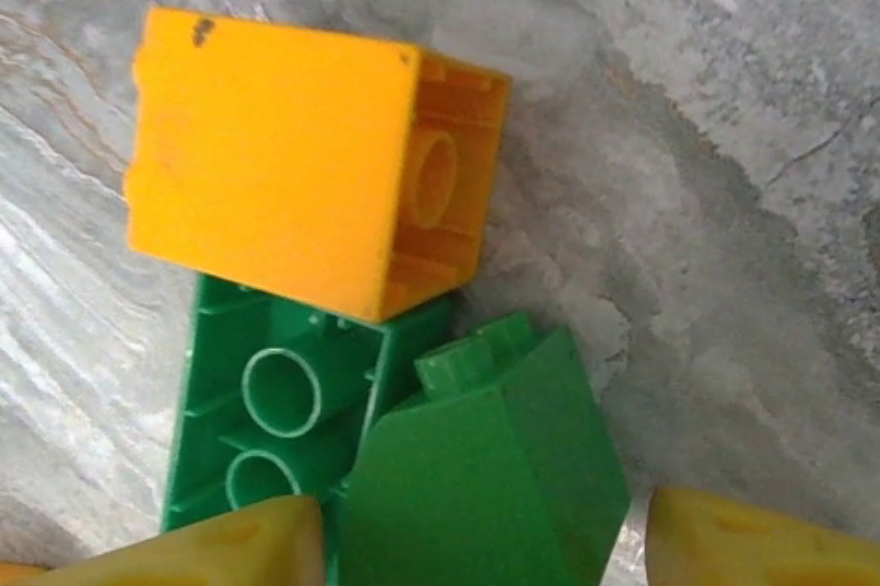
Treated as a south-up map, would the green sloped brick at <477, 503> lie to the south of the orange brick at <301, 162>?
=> no
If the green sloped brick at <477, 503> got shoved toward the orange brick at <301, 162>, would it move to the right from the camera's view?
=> no
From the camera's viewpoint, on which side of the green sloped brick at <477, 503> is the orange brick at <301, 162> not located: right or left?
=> right
